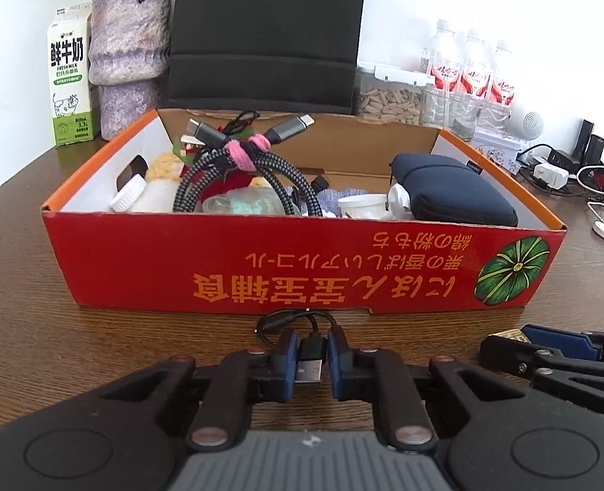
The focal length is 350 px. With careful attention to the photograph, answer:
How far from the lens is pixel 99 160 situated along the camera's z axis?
8.43 inches

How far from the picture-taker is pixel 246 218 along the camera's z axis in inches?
6.31

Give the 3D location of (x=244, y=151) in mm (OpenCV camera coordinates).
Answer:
(-33, -54, 192)

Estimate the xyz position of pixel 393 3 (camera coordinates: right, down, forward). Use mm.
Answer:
(147, -397, 455)

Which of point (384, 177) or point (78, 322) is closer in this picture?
point (78, 322)

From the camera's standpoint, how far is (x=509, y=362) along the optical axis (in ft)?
0.50

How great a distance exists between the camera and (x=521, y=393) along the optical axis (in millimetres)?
67

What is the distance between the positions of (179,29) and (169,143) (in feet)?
0.60

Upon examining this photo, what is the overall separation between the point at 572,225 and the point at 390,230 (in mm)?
380

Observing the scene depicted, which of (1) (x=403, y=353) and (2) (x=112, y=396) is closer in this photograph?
(2) (x=112, y=396)

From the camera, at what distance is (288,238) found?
6.63 inches

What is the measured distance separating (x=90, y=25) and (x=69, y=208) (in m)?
0.39

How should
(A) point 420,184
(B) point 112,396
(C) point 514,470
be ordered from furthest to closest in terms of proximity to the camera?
(A) point 420,184 → (B) point 112,396 → (C) point 514,470

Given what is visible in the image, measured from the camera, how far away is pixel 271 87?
435mm

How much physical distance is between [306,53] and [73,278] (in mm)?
385

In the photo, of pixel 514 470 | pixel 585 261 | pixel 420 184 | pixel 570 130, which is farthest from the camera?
pixel 570 130

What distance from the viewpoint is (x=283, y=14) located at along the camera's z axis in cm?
38.0

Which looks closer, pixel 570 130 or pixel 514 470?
pixel 514 470

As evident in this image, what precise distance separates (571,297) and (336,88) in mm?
377

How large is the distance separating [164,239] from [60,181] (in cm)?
30.0

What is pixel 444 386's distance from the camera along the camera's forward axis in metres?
0.08

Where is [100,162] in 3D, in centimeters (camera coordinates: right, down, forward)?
(-14.5, -6.0, 21.5)

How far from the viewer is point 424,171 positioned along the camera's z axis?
23.6 centimetres
